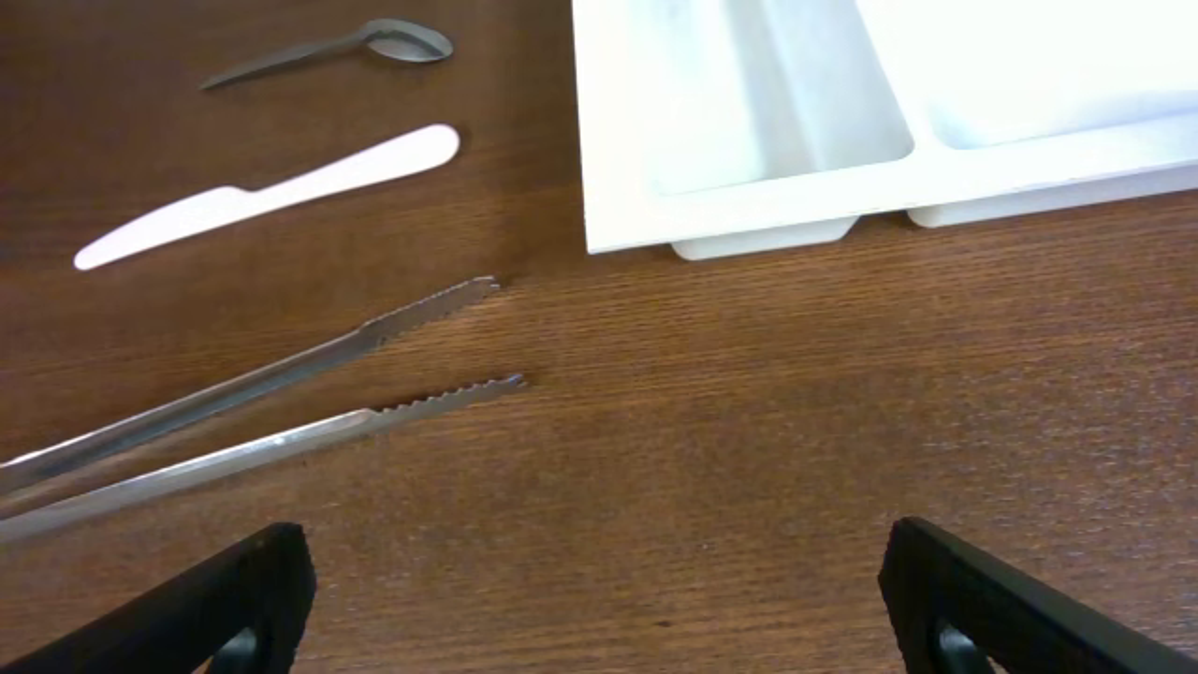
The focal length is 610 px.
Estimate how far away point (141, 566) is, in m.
0.193
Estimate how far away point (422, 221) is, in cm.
24.0
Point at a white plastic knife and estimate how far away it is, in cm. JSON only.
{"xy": [414, 152], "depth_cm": 25.6}
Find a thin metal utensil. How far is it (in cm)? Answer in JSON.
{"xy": [364, 422], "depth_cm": 20.2}
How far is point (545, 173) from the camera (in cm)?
24.2
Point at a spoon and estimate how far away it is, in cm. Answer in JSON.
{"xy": [409, 43], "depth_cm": 28.8}
